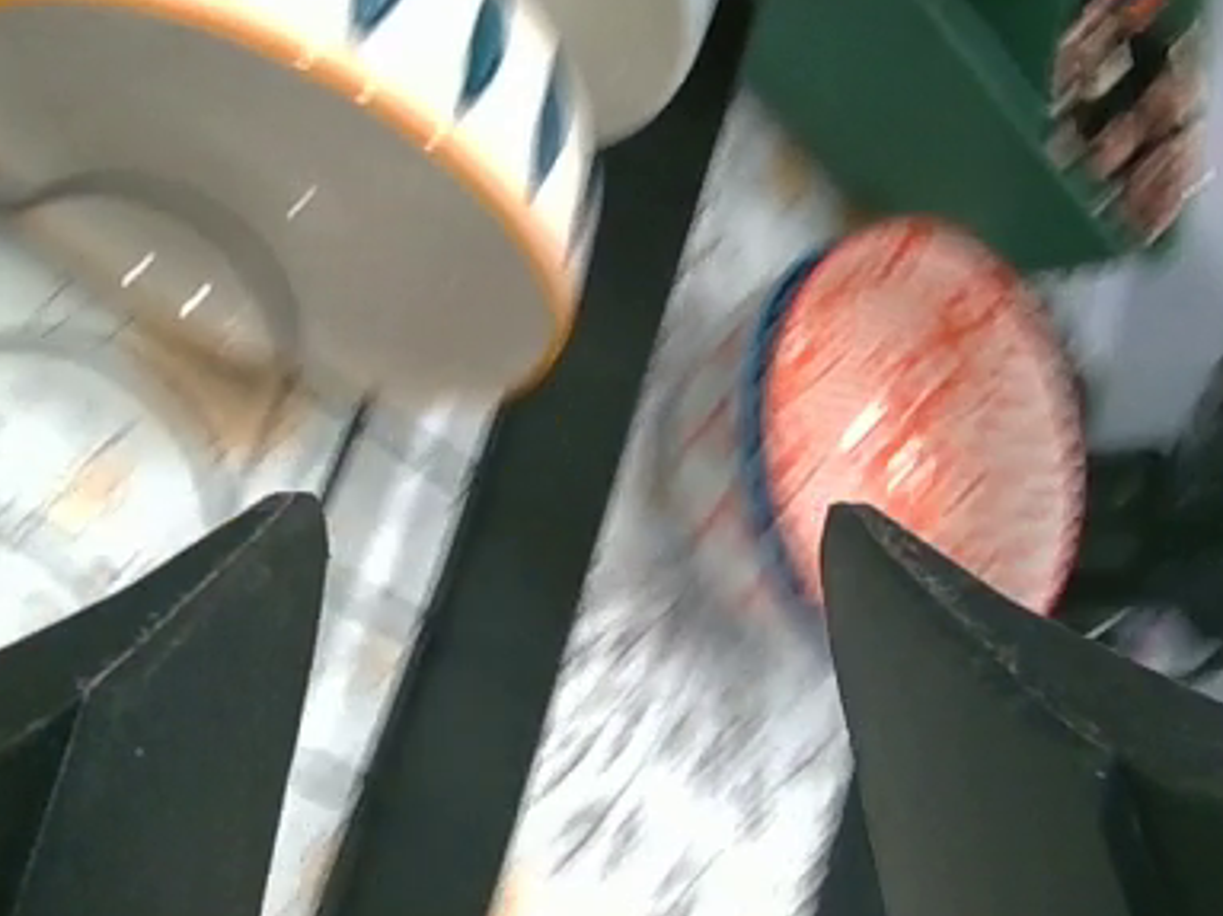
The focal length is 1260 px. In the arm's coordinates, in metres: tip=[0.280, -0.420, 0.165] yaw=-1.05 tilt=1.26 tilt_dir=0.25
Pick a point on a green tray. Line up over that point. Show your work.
Green tray: pixel (908, 78)
Where the gripper would land: (125, 609)
Gap right in the image ≈ 0.191 m
Gap up in the image ≈ 0.164 m
Image right, in the arm's axes = (cos(yaw), sin(yaw)) = (cos(-1.05), sin(-1.05)) = (0.498, -0.867)
Image up, in the arm's axes = (-sin(yaw), cos(yaw)) = (0.867, 0.498)
Move = gap right × image right + gap up × image up = 0.191 × (0.498, -0.867) + 0.164 × (0.867, 0.498) = (0.237, -0.084) m
Goal = tip + move = (0.280, -0.420) + (0.237, -0.084) = (0.517, -0.504) m
Length of the move = √(0.237² + (-0.084)²) = 0.251 m
Lined up to begin with (within 0.02 m)? 0.251 ≥ 0.02, so no
